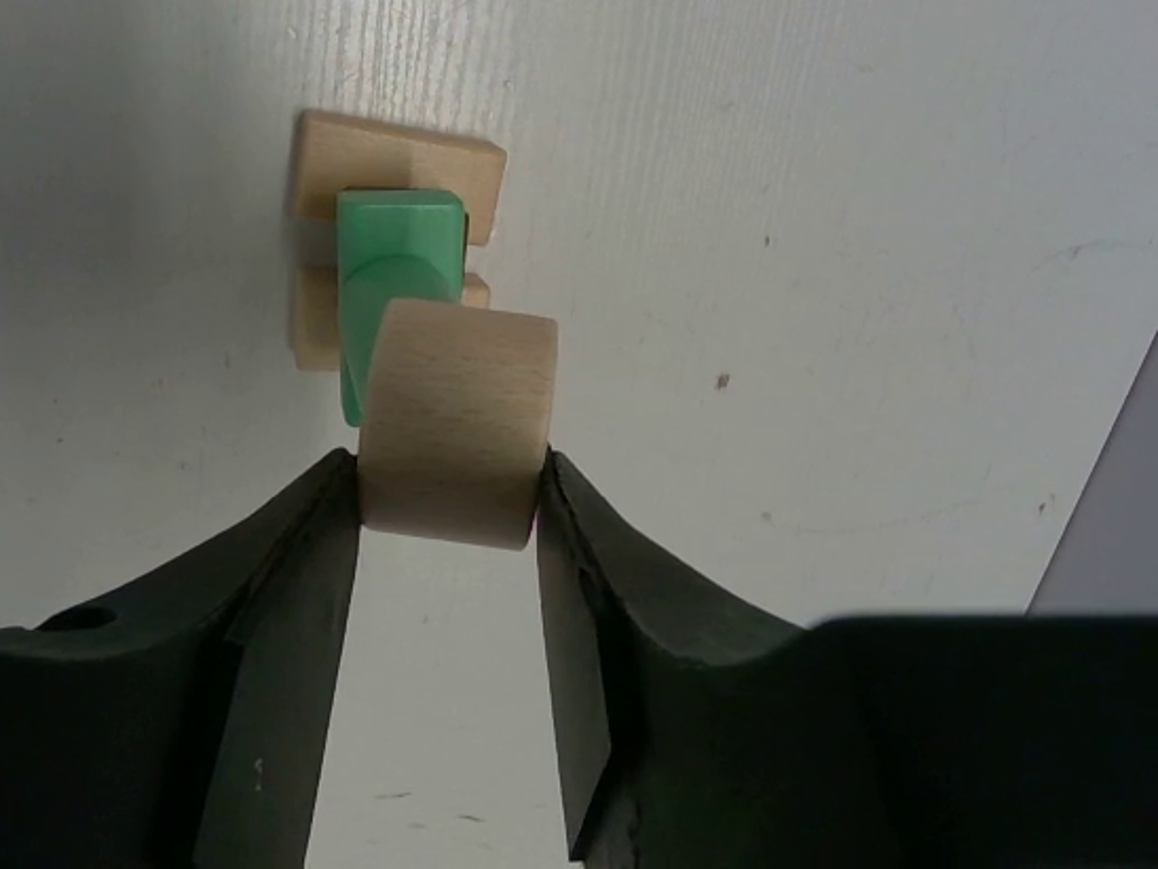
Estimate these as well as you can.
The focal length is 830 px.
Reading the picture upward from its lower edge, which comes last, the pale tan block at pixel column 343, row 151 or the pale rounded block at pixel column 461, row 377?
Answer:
the pale tan block
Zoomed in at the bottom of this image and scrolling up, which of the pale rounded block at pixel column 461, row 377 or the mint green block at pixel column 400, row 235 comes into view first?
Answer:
the pale rounded block
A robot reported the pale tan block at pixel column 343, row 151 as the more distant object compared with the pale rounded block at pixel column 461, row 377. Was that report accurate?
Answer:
yes
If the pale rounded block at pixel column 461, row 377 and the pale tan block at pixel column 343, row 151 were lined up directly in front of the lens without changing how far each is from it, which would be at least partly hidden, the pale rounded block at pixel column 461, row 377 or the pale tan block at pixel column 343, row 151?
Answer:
the pale tan block
